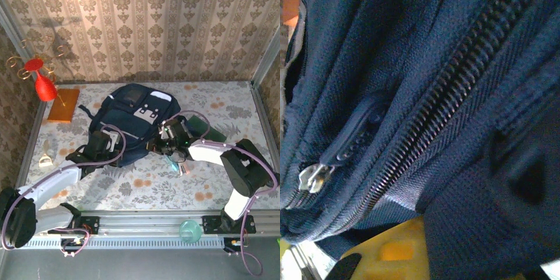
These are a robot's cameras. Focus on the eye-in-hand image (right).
<question>what is distance of the long zipper near column 437, row 116 to the camera
In metres, please.</question>
<answer>around 0.075 m</answer>
<question>Depth to the silver slider near column 313, row 176, please. In metres, please.</question>
<answer>around 0.103 m</answer>
<question>In which direction and by how much should the end effector translate sideways to align with the silver slider near column 313, row 176, in metres?</question>
<answer>left 0.055 m</answer>
<question>tell me up or down in the wrist image to point at the long zipper near column 437, row 116</question>
<answer>up</answer>
